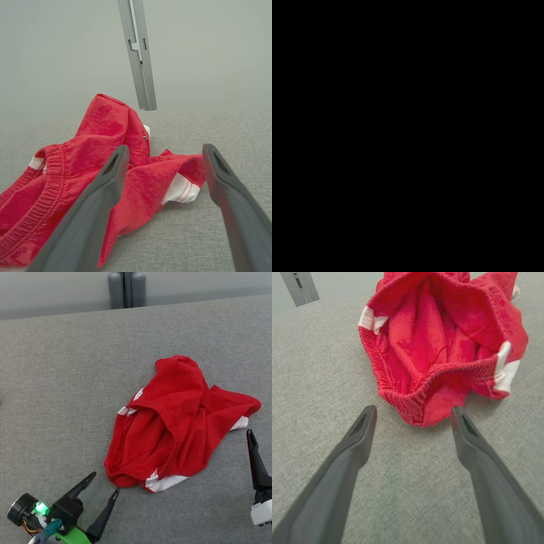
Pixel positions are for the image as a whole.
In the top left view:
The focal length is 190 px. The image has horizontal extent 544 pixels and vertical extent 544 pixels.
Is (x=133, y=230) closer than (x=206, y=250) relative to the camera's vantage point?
No

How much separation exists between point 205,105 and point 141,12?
1.284 feet

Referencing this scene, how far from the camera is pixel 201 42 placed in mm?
591

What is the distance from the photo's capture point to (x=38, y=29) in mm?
702

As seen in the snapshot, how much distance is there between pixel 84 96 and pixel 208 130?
0.617 metres

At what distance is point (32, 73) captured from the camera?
2.641 ft

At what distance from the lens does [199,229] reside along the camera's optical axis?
0.591 ft

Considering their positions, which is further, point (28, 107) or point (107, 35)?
point (28, 107)

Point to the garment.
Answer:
(86, 177)

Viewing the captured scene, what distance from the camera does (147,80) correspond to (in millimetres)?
706

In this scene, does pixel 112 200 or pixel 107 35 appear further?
pixel 107 35

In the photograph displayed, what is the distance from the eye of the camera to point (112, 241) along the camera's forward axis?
16.9 cm

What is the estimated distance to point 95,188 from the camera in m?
0.079

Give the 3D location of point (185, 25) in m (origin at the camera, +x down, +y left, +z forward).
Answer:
(-0.353, -0.157, 0.578)

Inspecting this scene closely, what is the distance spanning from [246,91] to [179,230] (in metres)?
0.634

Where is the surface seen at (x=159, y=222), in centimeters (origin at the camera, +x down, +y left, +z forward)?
(9.2, -2.5, 19.6)

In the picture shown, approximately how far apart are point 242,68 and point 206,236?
0.617 m

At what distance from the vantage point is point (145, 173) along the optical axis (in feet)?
0.620
